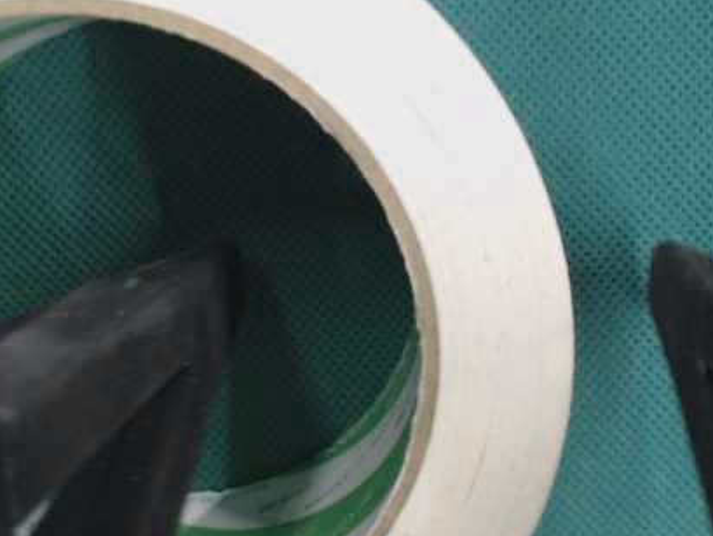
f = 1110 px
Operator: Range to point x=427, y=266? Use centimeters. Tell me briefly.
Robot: Point x=427, y=266 is at a depth of 11.9 cm.
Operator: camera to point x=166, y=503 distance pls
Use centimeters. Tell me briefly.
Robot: Point x=166, y=503 sits 13.6 cm from the camera.
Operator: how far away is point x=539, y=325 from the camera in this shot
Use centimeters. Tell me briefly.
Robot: Point x=539, y=325 sits 12.1 cm from the camera.
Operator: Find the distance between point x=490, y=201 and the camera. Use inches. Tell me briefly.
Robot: Relative to the camera, point x=490, y=201 sits at a depth of 4.6 in.
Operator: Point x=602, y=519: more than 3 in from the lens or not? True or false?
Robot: True.
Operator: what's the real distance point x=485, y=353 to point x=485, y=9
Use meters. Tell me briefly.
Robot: A straight line from point x=485, y=353 to point x=485, y=9 would be 0.063 m long.
